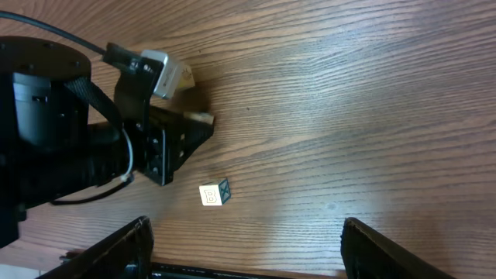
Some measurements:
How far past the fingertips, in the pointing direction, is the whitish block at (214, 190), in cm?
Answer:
20.8
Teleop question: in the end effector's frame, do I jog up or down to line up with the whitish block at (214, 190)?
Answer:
down
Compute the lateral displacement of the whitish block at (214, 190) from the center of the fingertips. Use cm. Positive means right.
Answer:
-4.4
